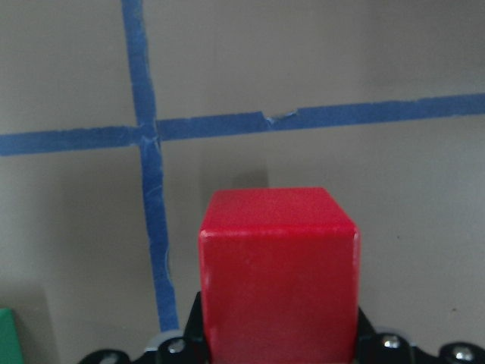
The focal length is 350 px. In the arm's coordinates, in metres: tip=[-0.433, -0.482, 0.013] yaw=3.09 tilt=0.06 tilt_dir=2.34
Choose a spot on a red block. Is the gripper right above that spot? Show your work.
Red block: at (280, 248)
Where the gripper would land: (271, 309)
Error right in the image: about -0.002 m
Error up in the image: about 0.044 m
Image right, in the arm's axes = (cos(yaw), sin(yaw)) = (cos(3.09), sin(3.09)) = (-0.999, 0.052)
Image up, in the arm's axes = (-sin(yaw), cos(yaw)) = (-0.052, -0.999)
Move = error right * image right + error up * image up = -0.002 * (-0.999, 0.052) + 0.044 * (-0.052, -0.999) = (0.000, -0.044) m
New position = tip + move = (-0.433, -0.482) + (0.000, -0.044) = (-0.433, -0.526) m
Length of the move = sqrt(0.000^2 + (-0.044)^2) = 0.044 m
Lined up (within 0.02 m)? 0.044 >= 0.02, so no
